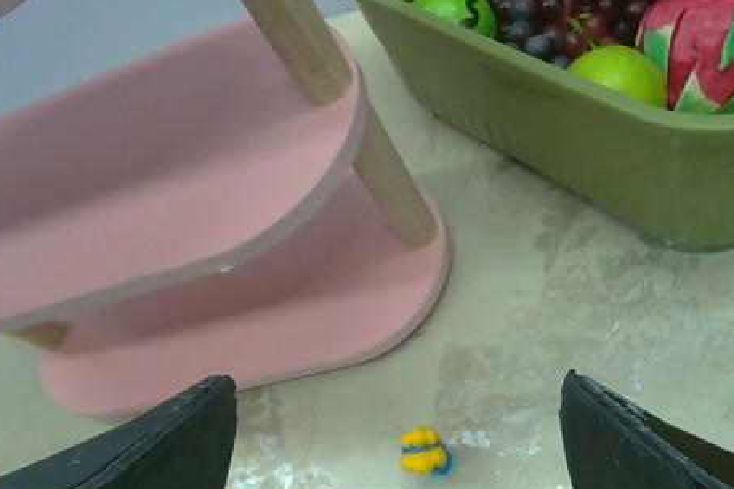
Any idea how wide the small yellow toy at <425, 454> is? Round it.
Maybe 3 centimeters.

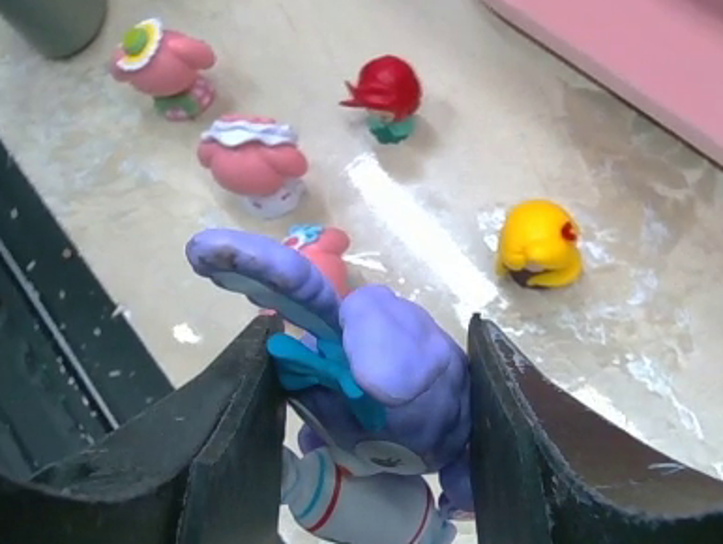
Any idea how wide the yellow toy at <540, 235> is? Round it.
Maybe 3 centimeters.

